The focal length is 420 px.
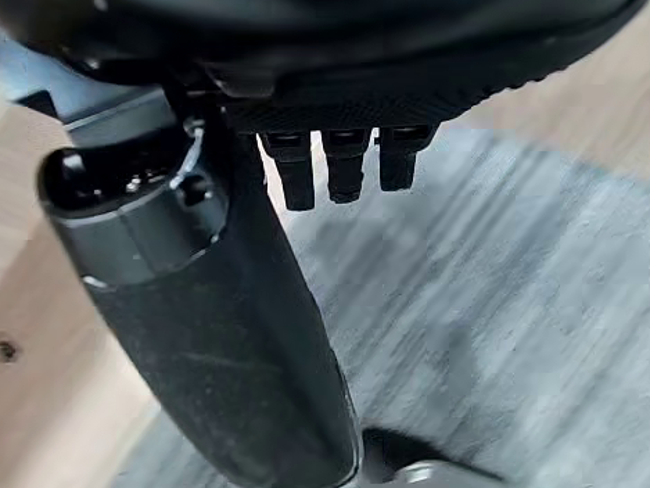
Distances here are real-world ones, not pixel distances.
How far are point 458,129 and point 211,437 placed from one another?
1.990ft

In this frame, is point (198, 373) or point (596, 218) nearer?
point (198, 373)

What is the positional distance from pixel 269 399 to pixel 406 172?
89 mm

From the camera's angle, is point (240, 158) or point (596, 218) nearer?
point (240, 158)

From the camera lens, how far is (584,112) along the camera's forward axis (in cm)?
42.4

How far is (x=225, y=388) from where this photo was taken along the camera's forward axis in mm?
81

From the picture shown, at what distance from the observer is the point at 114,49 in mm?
54

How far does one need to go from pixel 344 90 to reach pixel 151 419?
0.680m

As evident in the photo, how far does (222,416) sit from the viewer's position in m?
0.084

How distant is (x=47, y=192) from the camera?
0.066 m

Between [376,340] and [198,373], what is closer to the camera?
[198,373]

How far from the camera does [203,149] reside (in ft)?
0.214

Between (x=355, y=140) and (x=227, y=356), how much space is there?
0.214 ft

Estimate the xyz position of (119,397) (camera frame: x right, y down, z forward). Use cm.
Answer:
(-28.8, 21.5, 57.7)

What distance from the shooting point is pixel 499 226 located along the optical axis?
0.584 meters

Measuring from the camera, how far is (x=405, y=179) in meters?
0.148

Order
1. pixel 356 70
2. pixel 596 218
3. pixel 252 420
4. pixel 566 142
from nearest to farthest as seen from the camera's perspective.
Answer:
pixel 356 70 → pixel 252 420 → pixel 566 142 → pixel 596 218

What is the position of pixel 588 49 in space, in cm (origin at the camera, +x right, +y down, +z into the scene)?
(3.8, -2.9, 6.4)

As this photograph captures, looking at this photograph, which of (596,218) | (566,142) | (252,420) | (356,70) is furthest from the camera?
(596,218)

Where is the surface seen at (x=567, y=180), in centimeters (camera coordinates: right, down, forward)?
(31.5, -8.3, 57.6)

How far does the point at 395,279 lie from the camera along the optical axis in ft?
1.975

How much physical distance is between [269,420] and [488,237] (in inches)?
21.65

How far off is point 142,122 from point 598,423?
0.621 meters
